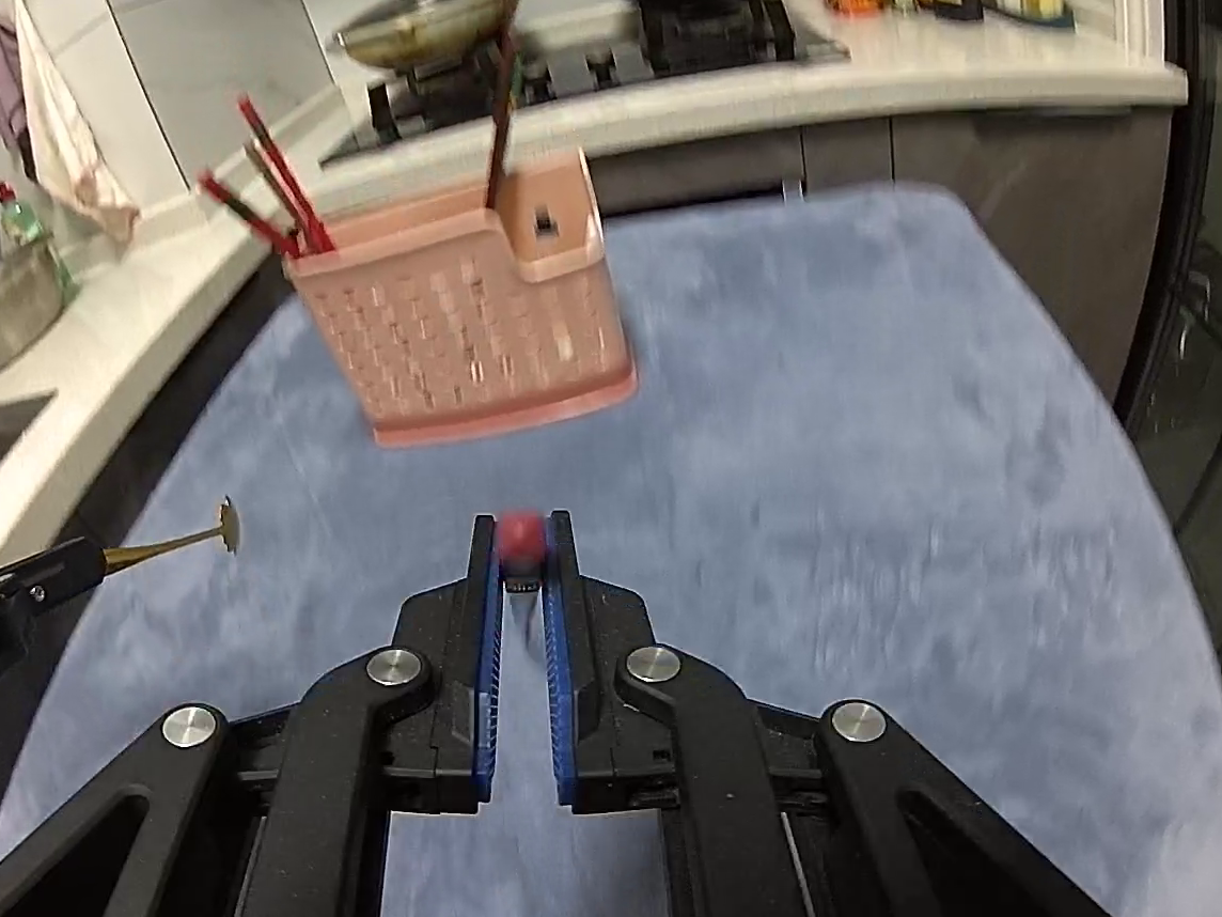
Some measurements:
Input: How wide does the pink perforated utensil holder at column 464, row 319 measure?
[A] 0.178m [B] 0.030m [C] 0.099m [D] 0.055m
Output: [A]
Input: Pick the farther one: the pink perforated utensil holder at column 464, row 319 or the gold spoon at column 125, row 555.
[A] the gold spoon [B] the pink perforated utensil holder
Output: [B]
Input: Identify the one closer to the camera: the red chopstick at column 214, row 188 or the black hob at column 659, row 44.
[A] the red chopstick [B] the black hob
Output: [A]
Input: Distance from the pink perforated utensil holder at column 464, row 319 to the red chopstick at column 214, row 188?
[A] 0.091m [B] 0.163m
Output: [B]
